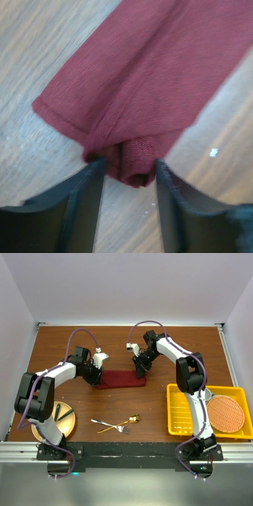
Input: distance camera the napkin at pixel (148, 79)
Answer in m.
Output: 0.147 meters
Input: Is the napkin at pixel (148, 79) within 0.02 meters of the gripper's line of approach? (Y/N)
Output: N
